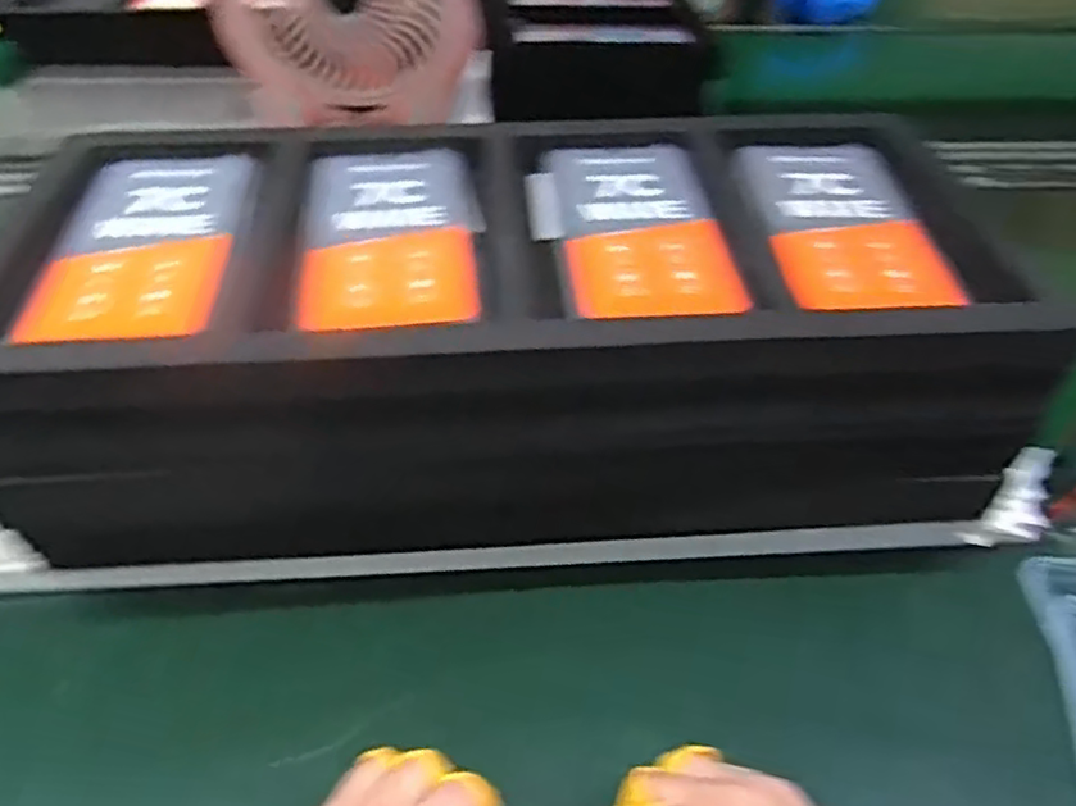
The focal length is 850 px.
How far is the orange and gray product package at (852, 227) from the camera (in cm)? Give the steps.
Edges: (736, 151), (970, 302)
Actual size ≈ 14.2 cm
Size in pixels = √((970 − 736)² + (302 − 151)²) = 278 px
Distance = focal length × actual size / size in pixels = 850 × 14.2 / 278 = 43.4 cm
